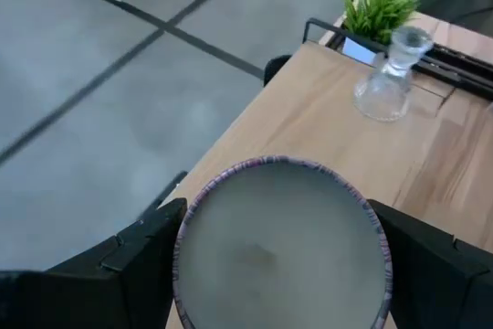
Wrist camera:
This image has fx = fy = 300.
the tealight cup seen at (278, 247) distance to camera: 3 in
